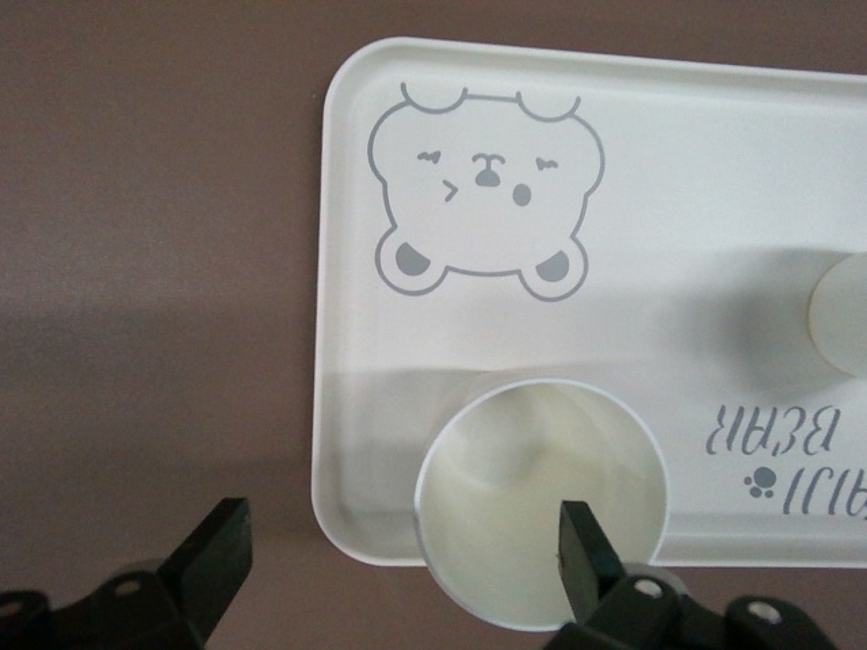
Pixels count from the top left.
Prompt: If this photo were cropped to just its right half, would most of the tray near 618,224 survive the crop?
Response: Yes

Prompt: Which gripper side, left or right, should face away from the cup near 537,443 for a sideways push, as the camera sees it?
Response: Left

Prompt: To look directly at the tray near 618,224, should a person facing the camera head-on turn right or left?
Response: Left

